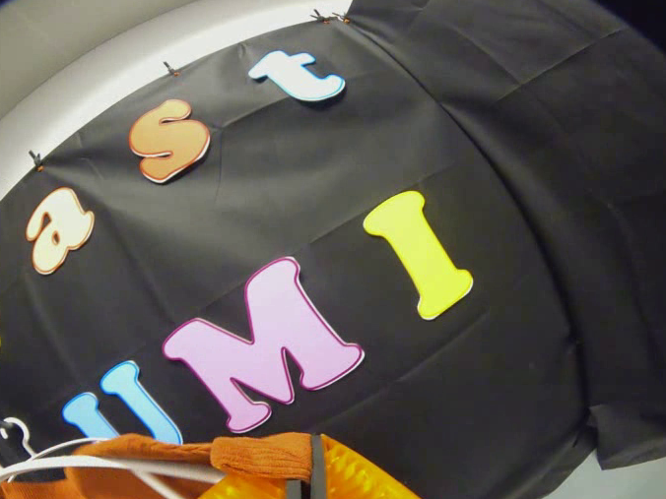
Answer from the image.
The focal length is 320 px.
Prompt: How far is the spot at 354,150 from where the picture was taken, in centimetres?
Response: 71.9

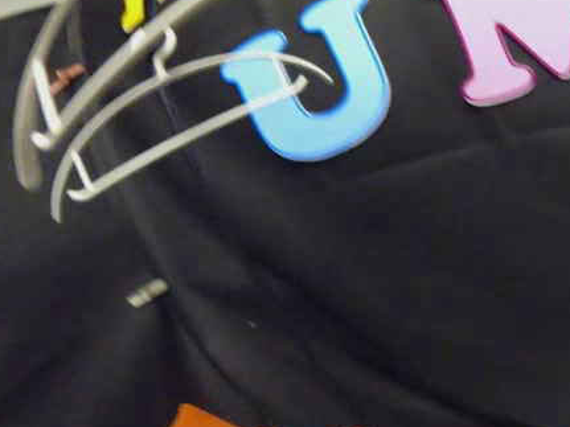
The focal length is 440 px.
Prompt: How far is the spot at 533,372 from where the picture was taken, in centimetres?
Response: 61.1

